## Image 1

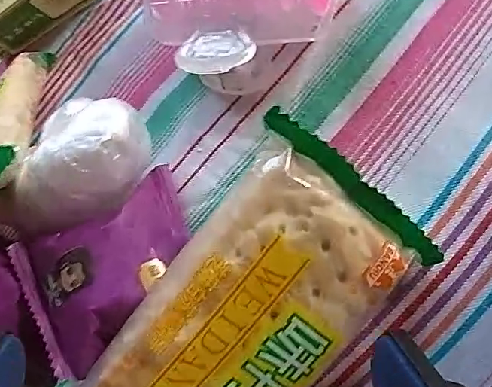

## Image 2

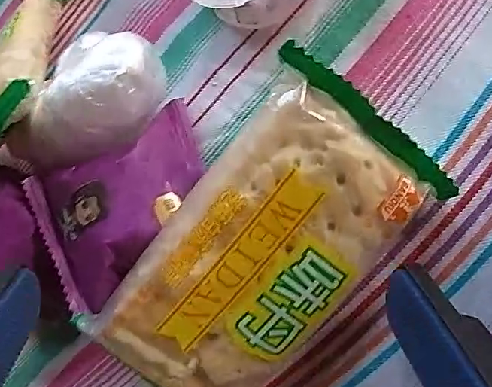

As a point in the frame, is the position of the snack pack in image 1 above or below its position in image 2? Below.
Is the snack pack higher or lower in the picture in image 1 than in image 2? Lower.
